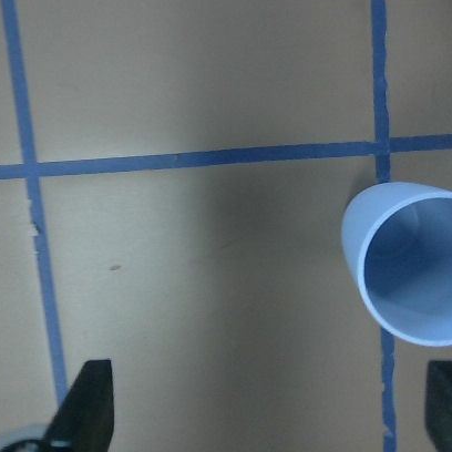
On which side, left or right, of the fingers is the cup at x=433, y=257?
right
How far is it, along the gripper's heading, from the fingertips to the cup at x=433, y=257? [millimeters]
170
